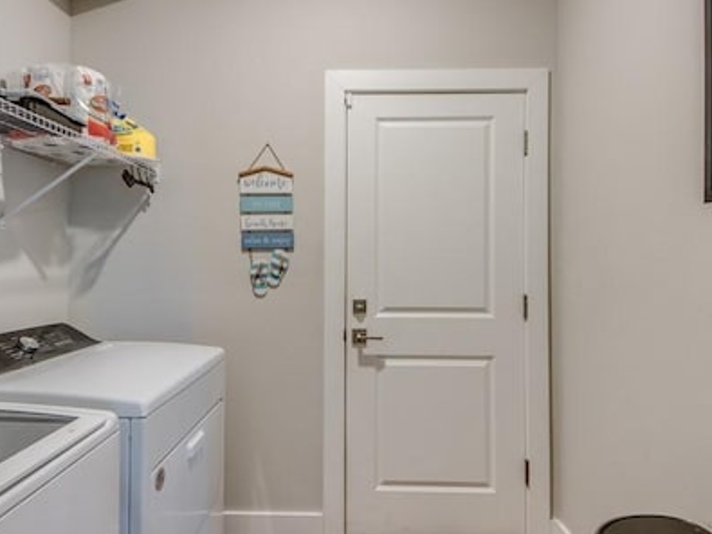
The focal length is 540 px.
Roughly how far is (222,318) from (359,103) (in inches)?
42.8

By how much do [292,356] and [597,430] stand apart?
3.91ft

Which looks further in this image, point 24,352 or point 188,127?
point 188,127

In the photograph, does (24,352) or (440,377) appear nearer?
(24,352)

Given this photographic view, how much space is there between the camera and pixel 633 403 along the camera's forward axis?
1660mm

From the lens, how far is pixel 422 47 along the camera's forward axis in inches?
89.5

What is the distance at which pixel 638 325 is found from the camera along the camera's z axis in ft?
5.34

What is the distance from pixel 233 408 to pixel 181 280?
60cm

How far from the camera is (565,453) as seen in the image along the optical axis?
222 cm

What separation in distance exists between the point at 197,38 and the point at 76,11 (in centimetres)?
54

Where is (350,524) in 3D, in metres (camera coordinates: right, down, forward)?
(-0.03, 1.10, 2.32)

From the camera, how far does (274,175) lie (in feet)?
7.45

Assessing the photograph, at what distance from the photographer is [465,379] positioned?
2.31m

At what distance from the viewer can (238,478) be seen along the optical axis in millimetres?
2319

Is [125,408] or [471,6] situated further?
[471,6]

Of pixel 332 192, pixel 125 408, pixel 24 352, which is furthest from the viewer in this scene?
pixel 332 192

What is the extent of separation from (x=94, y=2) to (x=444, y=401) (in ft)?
7.47

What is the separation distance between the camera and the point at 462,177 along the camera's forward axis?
228 centimetres

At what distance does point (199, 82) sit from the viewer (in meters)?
2.27

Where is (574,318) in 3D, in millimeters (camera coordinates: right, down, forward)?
(837, 196, 2110)

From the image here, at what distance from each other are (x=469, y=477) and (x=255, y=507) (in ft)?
3.04

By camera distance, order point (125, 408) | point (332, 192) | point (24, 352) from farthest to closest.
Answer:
point (332, 192)
point (24, 352)
point (125, 408)

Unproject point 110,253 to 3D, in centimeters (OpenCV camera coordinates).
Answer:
(-106, -6, 228)
